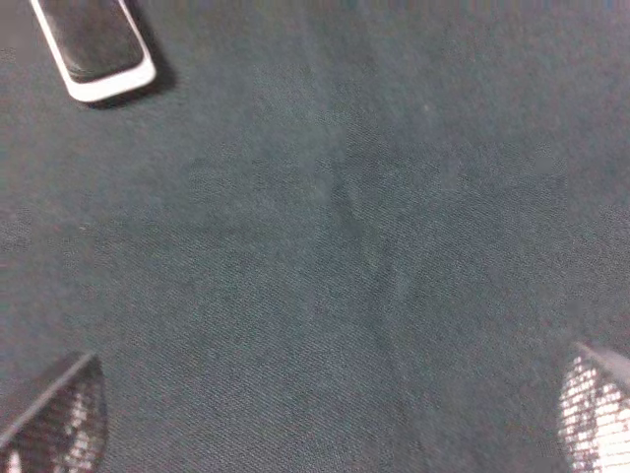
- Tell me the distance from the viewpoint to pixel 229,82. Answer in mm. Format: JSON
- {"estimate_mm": 432}
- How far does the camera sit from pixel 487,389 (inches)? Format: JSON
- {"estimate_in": 13.7}
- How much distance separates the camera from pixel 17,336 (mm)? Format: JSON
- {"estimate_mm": 348}
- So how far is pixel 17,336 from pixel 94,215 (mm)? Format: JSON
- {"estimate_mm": 86}
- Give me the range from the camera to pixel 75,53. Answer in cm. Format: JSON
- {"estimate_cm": 40.7}
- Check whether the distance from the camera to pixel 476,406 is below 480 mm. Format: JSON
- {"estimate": true}
